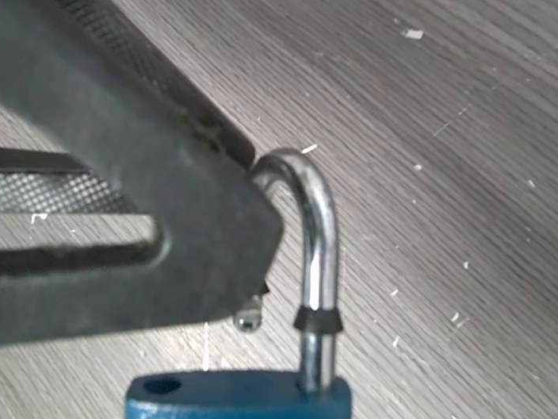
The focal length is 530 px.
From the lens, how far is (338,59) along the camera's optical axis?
209 millimetres

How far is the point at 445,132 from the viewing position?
0.197 m

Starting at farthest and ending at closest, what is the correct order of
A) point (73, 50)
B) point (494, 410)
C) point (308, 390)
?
point (494, 410), point (308, 390), point (73, 50)

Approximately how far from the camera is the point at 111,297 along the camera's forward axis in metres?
0.065

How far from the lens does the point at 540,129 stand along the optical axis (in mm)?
189

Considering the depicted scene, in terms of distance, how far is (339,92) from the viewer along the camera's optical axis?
208 millimetres

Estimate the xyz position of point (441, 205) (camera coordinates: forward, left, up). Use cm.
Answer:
(19.6, -5.7, 0.2)

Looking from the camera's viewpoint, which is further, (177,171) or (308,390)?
(308,390)

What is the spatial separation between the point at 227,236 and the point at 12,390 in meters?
0.222

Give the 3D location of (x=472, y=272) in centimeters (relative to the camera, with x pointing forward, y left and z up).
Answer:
(19.2, -6.6, -2.0)

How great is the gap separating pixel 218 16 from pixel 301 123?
0.059 meters

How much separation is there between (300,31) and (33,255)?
0.558ft

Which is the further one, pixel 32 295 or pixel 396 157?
pixel 396 157

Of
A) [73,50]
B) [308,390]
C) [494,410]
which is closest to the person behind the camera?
[73,50]

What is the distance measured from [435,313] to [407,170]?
49mm

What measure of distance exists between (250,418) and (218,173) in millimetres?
39

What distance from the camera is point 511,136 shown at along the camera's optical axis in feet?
0.625

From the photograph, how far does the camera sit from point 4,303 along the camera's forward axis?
61 millimetres

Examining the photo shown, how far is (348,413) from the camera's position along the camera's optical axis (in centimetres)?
8.9

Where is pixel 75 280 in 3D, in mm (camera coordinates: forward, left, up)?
(63, 25, -8)

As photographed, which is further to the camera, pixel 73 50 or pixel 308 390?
pixel 308 390

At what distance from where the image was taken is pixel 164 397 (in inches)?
3.32
